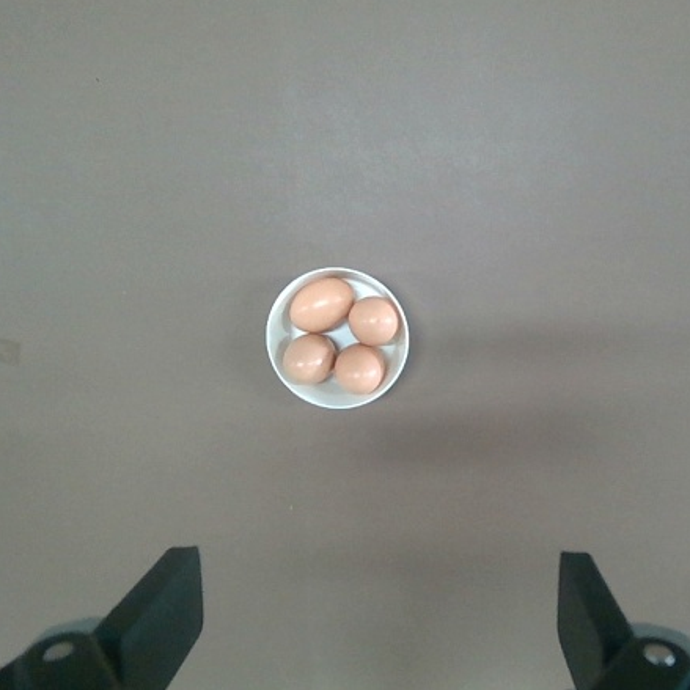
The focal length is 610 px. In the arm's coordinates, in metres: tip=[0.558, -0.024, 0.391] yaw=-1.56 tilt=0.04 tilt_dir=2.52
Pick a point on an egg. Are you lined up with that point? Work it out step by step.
Egg: pixel (322, 302)
Spot straight below the gripper: (421, 344)
Gap right in the picture ≈ -0.081 m
Gap up in the picture ≈ 0.042 m
Picture right, in the arm's axes = (cos(yaw), sin(yaw)) = (cos(-1.56), sin(-1.56)) = (0.011, -1.000)
Picture up, in the arm's axes = (-sin(yaw), cos(yaw)) = (1.000, 0.011)
Move = gap right · picture right + gap up · picture up = -0.081 · (0.011, -1.000) + 0.042 · (1.000, 0.011) = (0.041, 0.081) m
Target = tip + move = (0.558, -0.024) + (0.041, 0.081) = (0.599, 0.057) m
Length of the move = √(0.041² + 0.081²) = 0.091 m
Lined up (within 0.02 m)? 0.091 ≥ 0.02, so no
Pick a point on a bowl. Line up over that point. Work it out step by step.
Bowl: pixel (326, 395)
Spot straight below the gripper: (421, 344)
Gap right in the picture ≈ -0.080 m
Gap up in the picture ≈ -0.037 m
Picture right, in the arm's axes = (cos(yaw), sin(yaw)) = (cos(-1.56), sin(-1.56)) = (0.011, -1.000)
Picture up, in the arm's axes = (-sin(yaw), cos(yaw)) = (1.000, 0.011)
Move = gap right · picture right + gap up · picture up = -0.080 · (0.011, -1.000) + (-0.037) · (1.000, 0.011) = (-0.038, 0.080) m
Target = tip + move = (0.558, -0.024) + (-0.038, 0.080) = (0.520, 0.056) m
Length of the move = √((-0.038)² + 0.080²) = 0.089 m
Lined up before the move (within 0.02 m)? 0.089 ≥ 0.02, so no
